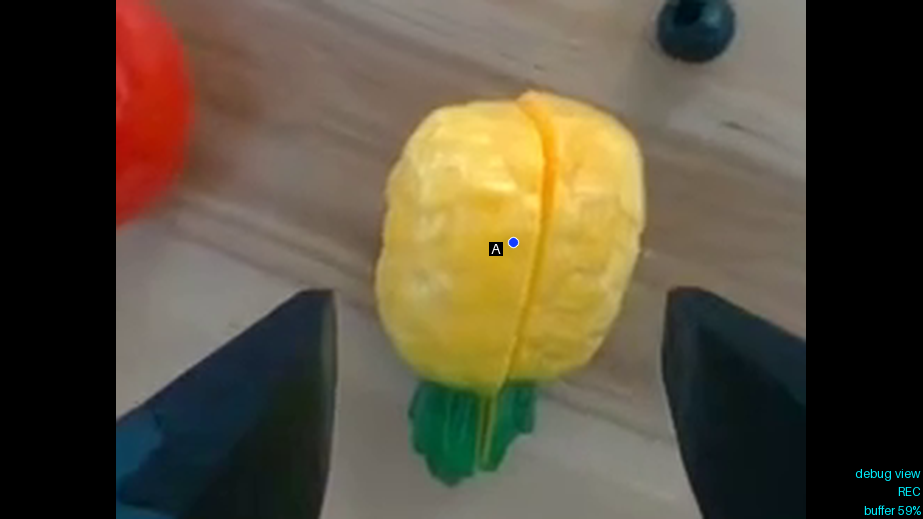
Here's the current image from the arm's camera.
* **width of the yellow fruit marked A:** 46 mm.
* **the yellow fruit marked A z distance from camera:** 157 mm.
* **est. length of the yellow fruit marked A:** 75 mm.
